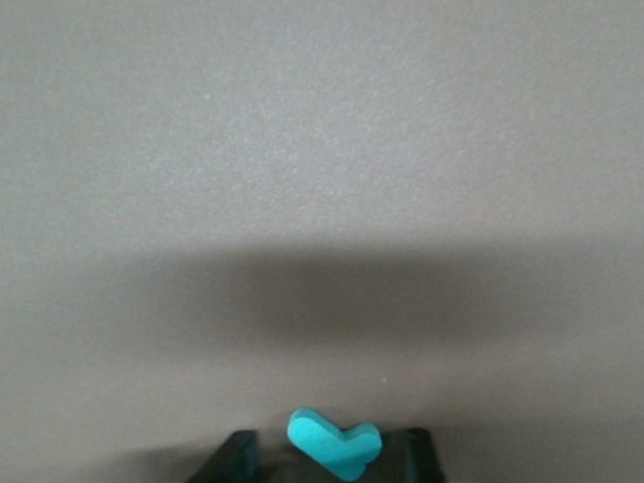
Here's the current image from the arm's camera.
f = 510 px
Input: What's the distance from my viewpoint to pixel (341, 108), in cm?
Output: ~14.7 centimetres
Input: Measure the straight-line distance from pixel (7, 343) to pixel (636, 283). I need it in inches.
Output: ~7.3 inches
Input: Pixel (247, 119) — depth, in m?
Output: ~0.148 metres
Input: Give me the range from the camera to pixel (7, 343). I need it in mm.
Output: ~153 millimetres
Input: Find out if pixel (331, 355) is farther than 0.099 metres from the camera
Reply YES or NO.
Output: YES
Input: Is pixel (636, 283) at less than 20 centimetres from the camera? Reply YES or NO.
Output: YES
